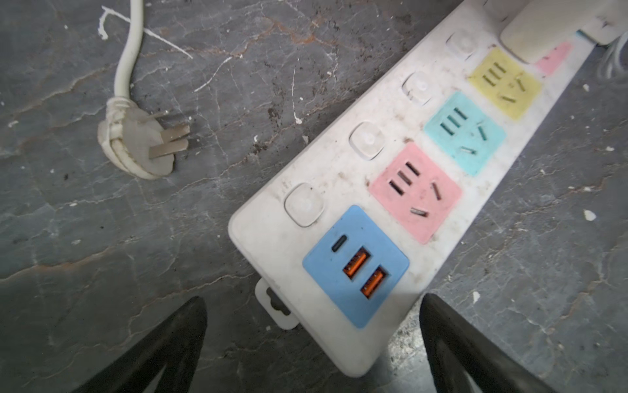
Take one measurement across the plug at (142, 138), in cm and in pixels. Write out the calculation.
Physical size ≈ 3.1 cm
Edges: (129, 173), (151, 115)
Apparent size = sqrt((151 - 129)^2 + (173 - 115)^2) = 62 px
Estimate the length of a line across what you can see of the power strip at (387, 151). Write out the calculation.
Physical size ≈ 7.7 cm
Edges: (339, 117), (476, 214)
Apparent size = sqrt((476 - 339)^2 + (214 - 117)^2) = 168 px
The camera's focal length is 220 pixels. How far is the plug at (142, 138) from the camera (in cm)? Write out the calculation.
Distance = focal length * physical size / apparent size = 220 * 3.1 / 62 = 11.0 cm
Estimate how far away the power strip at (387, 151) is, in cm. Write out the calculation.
Distance = focal length * physical size / apparent size = 220 * 7.7 / 168 = 10.1 cm
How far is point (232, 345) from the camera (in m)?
0.106
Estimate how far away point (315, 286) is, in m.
0.087
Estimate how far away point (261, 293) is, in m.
0.109
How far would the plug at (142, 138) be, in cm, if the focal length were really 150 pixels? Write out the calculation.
Distance = focal length * physical size / apparent size = 150 * 3.1 / 62 = 7.5 cm
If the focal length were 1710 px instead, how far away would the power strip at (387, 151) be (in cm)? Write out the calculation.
Distance = focal length * physical size / apparent size = 1710 * 7.7 / 168 = 78.4 cm
